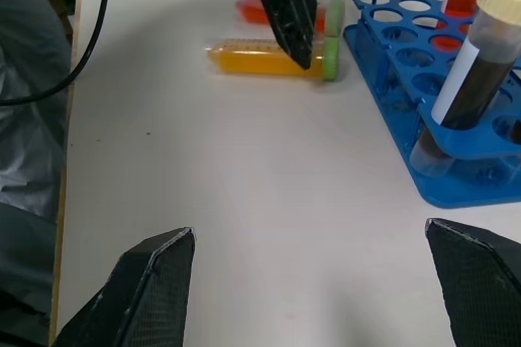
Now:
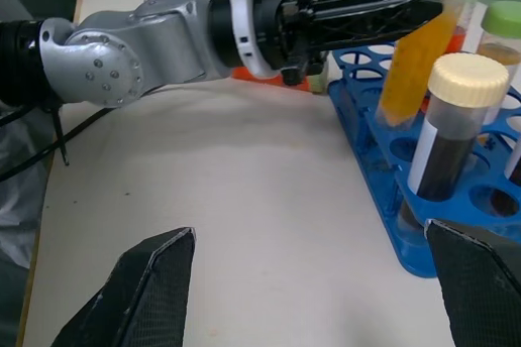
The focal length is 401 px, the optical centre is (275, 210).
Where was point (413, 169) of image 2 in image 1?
[439, 100]
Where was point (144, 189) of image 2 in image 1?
[166, 129]
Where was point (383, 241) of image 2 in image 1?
[404, 175]
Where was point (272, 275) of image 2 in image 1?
[298, 206]
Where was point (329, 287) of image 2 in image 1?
[355, 217]
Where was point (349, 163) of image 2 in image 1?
[368, 104]
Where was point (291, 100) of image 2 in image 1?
hidden
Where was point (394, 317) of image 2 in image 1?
[418, 242]
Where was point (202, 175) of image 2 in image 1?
[223, 115]
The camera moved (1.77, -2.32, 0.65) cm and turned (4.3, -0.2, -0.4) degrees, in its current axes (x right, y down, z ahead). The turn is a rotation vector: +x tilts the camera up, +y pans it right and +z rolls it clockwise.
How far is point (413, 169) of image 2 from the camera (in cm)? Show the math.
Same point in image 1: (439, 100)
Lens distortion: small
Corrected for the turn = (439, 100) rotated by (-4.3, 0.2, 0.4) degrees = (438, 133)
Disparity in y = 133 - 169 = -36 px
Pixels from centre = 133 - 210 = -77 px
Depth = (focal length * move down - pixels from centre * move ahead) / disparity = (401 * (-2.32) - (-77) * 0.65) / (-36) = (-930.32 - (-50.05)) / (-36) = -880.27 / (-36) = 24.5 cm
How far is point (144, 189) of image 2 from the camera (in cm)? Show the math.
Same point in image 1: (166, 129)
Lens distortion: small
Corrected for the turn = (166, 129) rotated by (-4.3, 0.2, 0.4) degrees = (169, 159)
Disparity in y = 159 - 189 = -30 px
Pixels from centre = 159 - 210 = -51 px
Depth = (focal length * move down - pixels from centre * move ahead) / disparity = (401 * (-2.32) - (-51) * 0.65) / (-30) = (-930.32 - (-33.15)) / (-30) = -897.17 / (-30) = 29.9 cm
